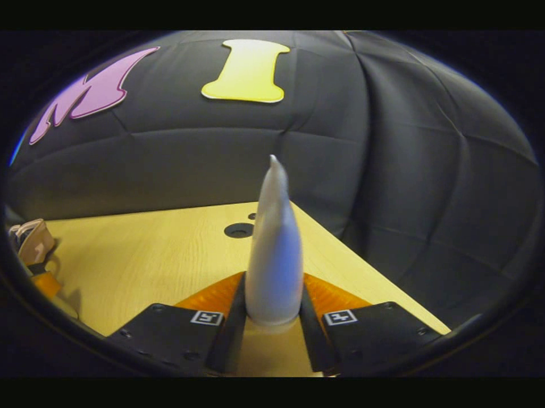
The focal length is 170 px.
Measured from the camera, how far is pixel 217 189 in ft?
1.42

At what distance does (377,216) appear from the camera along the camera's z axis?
519 mm

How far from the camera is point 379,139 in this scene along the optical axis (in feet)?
1.52

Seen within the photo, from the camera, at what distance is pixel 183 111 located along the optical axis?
0.29 meters

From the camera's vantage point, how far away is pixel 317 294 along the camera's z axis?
0.10 metres

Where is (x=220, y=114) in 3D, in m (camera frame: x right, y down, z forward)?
(-0.118, -0.240, 0.328)

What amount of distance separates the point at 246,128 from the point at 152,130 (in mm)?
234

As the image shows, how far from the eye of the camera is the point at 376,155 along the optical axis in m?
0.49

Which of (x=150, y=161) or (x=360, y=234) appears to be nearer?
(x=150, y=161)

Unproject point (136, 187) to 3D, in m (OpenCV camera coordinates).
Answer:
(-0.357, -0.061, 0.337)

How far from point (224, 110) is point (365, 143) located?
47.5 centimetres

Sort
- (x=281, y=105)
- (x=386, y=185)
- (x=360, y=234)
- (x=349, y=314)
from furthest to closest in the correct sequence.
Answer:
(x=360, y=234) > (x=386, y=185) > (x=281, y=105) > (x=349, y=314)

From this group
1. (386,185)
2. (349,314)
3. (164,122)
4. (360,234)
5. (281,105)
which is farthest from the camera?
(360,234)

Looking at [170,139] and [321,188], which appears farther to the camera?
[321,188]

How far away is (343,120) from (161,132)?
51.0 cm

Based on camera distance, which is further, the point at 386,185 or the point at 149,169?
the point at 386,185

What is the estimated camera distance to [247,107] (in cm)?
33.9

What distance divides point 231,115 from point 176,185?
235 millimetres

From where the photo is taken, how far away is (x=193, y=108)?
29.6 cm

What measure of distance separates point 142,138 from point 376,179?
0.71m

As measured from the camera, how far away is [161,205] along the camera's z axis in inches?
15.60

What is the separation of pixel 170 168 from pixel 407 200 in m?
0.69

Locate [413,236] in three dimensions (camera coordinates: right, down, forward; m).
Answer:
(0.485, 0.111, 0.415)
